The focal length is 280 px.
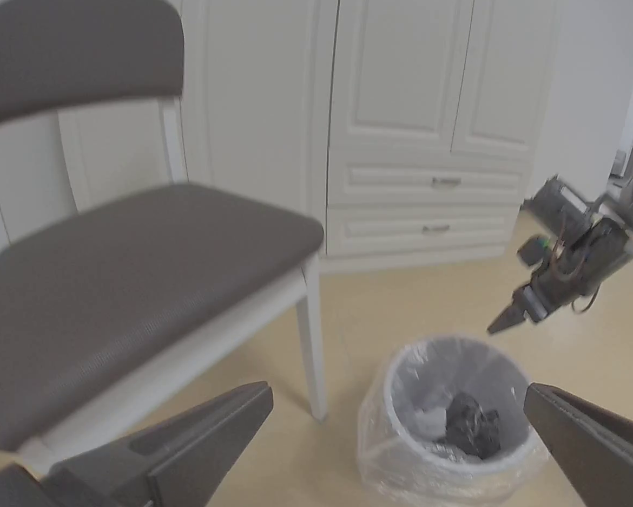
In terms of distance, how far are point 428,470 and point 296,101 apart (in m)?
0.81

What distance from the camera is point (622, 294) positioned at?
2.414 ft

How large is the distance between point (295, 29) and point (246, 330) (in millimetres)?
715

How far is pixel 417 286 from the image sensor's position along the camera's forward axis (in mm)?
927

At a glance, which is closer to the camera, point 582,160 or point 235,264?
point 235,264

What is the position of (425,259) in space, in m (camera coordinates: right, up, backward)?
(0.415, -0.025, -1.025)

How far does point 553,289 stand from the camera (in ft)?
0.78

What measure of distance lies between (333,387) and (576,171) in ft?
7.37

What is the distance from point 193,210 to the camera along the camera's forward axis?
381 millimetres

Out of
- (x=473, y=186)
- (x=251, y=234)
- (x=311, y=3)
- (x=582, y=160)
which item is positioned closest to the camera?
(x=251, y=234)

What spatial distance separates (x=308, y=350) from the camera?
43.0 centimetres

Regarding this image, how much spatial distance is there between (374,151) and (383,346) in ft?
1.82

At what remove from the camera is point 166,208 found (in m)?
0.39

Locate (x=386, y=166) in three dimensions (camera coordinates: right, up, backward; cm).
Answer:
(20.5, 26.8, -81.5)

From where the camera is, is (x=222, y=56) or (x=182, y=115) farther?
(x=182, y=115)

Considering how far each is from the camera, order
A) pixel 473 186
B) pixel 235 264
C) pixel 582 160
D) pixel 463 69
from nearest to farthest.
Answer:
1. pixel 235 264
2. pixel 463 69
3. pixel 473 186
4. pixel 582 160

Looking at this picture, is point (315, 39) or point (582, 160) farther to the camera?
point (582, 160)

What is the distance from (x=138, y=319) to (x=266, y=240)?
14.6 centimetres

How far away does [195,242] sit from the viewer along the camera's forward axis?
0.991ft

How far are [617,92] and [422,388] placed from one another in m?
2.58

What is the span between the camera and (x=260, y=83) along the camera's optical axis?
677 millimetres

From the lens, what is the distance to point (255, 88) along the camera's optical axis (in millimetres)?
682

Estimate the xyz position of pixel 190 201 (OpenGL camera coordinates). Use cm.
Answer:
(-18.9, 7.4, -41.3)
